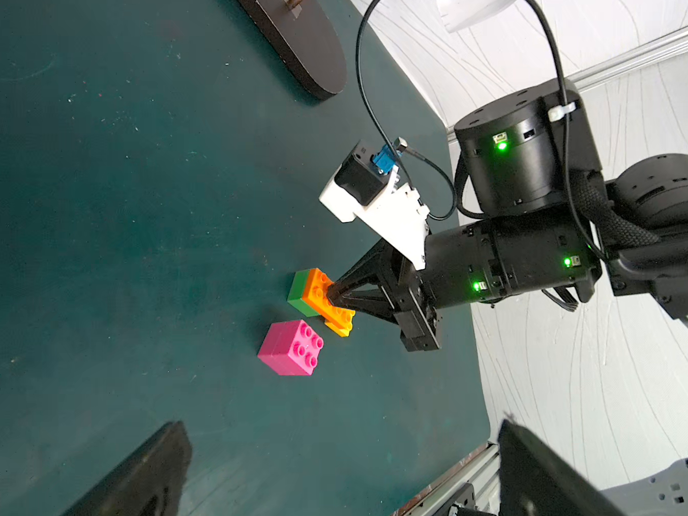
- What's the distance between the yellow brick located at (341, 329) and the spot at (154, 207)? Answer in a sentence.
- As the crow flies, the yellow brick located at (341, 329) to the spot at (154, 207) is 20.3 cm.
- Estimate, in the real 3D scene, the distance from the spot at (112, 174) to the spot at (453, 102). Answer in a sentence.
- A straight line from the spot at (112, 174) to the spot at (453, 102) would be 78.7 cm long.
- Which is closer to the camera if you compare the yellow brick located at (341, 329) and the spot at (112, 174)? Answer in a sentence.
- In this photo, of the yellow brick located at (341, 329) and the spot at (112, 174), the one closer to the camera is the spot at (112, 174).
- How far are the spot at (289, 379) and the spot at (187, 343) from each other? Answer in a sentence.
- The distance of the spot at (289, 379) from the spot at (187, 343) is about 10.1 cm.
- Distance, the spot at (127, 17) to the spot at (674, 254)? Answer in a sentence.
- Measured point to point, the spot at (127, 17) and the spot at (674, 254) are 38.0 cm apart.
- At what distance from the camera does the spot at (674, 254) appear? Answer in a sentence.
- The z-distance from the camera to the spot at (674, 254) is 18.6 cm.
